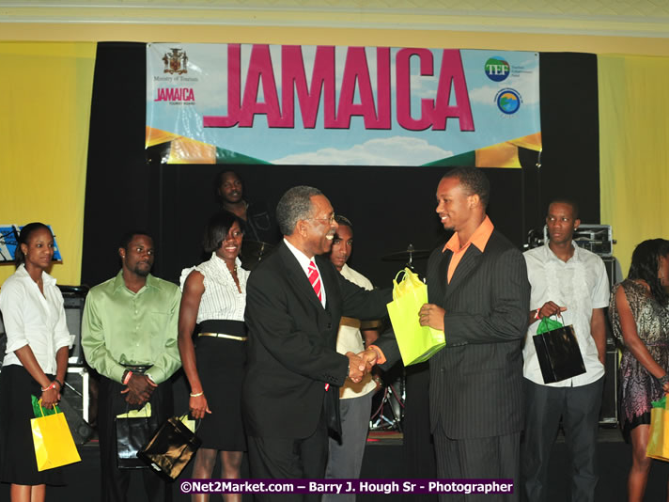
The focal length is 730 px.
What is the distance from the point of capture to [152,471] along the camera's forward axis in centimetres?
449

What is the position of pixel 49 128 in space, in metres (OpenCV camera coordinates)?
(-2.88, -1.24, 7.38)

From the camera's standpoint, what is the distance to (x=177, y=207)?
733cm

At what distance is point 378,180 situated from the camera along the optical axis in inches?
293

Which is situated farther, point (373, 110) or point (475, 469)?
point (373, 110)

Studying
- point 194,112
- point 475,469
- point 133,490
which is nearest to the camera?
point 475,469

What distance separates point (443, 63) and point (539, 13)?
125 centimetres

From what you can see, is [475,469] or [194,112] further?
[194,112]

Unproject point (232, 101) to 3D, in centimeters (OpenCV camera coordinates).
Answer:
(-102, -148, 727)

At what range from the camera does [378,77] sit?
7403mm

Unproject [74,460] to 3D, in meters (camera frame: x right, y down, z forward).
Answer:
(-1.55, 1.25, 4.37)

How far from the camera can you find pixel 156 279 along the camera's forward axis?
15.7 ft

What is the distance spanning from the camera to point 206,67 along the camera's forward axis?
7.27 m

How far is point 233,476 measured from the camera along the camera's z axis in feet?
14.7

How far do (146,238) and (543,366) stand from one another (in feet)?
8.61

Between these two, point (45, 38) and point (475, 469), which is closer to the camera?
point (475, 469)

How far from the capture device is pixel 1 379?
4429 millimetres

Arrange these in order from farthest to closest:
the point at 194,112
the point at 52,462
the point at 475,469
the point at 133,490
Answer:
the point at 194,112 → the point at 133,490 → the point at 52,462 → the point at 475,469

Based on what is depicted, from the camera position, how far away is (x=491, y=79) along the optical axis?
24.4 feet

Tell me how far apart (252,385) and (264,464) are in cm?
34

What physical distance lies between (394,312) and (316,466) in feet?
2.53

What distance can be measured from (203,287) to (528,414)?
2.26 m

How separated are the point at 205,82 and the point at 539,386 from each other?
446cm
